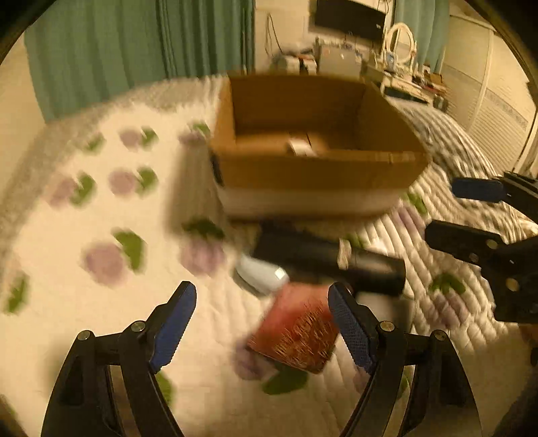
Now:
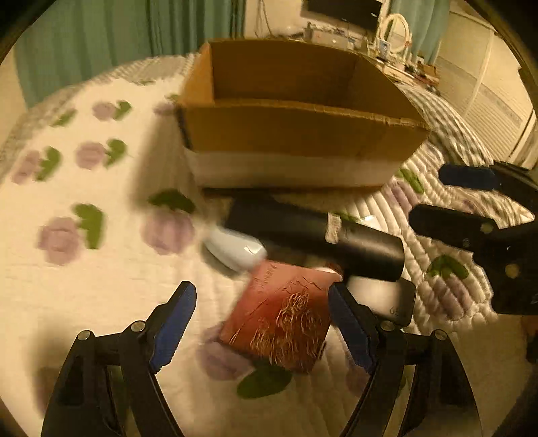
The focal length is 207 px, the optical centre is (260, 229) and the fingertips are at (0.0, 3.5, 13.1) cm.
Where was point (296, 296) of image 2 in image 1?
[312, 309]
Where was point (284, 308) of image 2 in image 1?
[302, 319]
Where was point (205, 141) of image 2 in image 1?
[235, 180]
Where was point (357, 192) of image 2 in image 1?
[367, 217]
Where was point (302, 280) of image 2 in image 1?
[317, 297]
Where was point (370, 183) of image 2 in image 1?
[378, 209]
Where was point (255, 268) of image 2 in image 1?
[278, 290]
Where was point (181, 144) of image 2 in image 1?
[211, 178]
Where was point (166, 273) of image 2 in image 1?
[202, 293]
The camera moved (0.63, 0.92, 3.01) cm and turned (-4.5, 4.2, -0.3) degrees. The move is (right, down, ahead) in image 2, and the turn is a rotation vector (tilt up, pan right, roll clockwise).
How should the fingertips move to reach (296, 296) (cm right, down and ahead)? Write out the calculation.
Same point in image 1: (312, 309)
Lens distortion: small
With the camera's turn undone = (312, 309) rotated by (4.5, -4.2, 0.3) degrees = (295, 290)
Shift in y = 290 - 296 = -6 px, too small to triangulate
Estimated depth ≈ 12.7 cm
Right of the camera ≈ 2.3 cm
Down from the camera ≈ 4.3 cm
From the fingertips = (right, down, depth) - fingertips = (2.3, 4.3, 12.7) - (0.0, 3.5, 13.1) = (2.3, 0.8, -0.4) cm
Would the fingertips close on that exact spot? maybe
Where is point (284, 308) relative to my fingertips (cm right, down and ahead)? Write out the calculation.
Same point in image 1: (302, 319)
Lens distortion: small
With the camera's turn undone = (302, 319) rotated by (4.5, -4.2, 0.3) degrees = (285, 300)
Shift in y = 300 - 308 = -8 px, too small to triangulate
Estimated depth ≈ 12.3 cm
Right of the camera ≈ 1.5 cm
Down from the camera ≈ 4.9 cm
From the fingertips = (right, down, depth) - fingertips = (1.5, 4.9, 12.3) - (0.0, 3.5, 13.1) = (1.5, 1.4, -0.8) cm
Would the fingertips close on that exact spot? maybe
